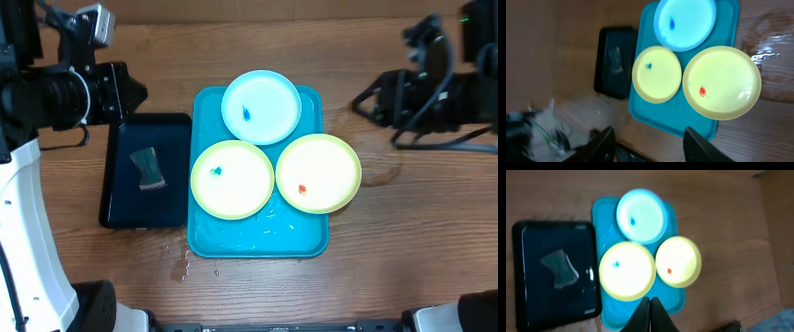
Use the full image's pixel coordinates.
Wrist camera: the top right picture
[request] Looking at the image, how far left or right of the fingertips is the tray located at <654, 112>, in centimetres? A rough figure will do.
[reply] Right by 2 cm
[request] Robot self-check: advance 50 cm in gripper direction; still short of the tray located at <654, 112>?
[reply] No
